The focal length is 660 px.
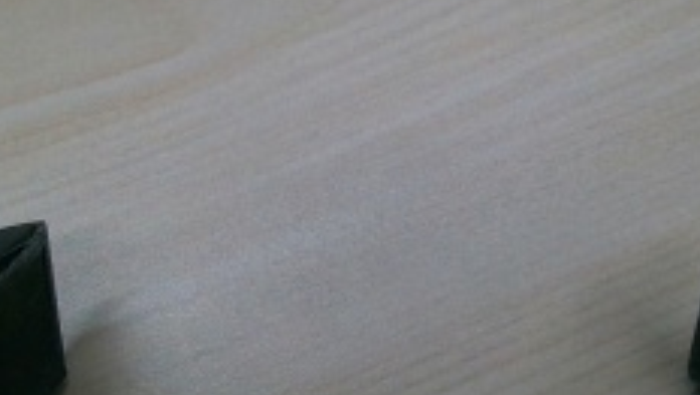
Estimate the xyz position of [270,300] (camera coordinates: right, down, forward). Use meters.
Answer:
(-0.013, 0.017, 0.105)

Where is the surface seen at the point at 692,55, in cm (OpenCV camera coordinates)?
(6.4, -2.6, 12.6)

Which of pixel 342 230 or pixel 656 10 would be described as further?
pixel 656 10

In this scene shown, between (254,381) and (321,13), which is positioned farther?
(321,13)

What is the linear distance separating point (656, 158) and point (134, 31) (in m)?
0.101

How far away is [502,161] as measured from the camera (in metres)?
0.118

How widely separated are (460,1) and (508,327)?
6.7 cm

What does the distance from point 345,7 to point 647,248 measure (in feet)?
0.236

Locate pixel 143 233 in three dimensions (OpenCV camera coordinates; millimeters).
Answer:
(-35, 6, 109)

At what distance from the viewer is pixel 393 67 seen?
0.126 meters

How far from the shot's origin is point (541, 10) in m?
0.133

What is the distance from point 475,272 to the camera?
0.354 ft

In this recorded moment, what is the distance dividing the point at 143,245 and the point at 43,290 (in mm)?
28

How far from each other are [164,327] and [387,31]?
7.1cm

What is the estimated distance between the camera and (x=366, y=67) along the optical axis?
126mm

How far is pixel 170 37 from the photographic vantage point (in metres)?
0.128

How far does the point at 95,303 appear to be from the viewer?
103 millimetres

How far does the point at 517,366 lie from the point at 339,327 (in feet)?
0.092

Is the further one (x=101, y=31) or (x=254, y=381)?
(x=101, y=31)

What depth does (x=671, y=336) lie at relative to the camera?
10.4 centimetres

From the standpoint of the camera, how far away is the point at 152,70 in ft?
0.409
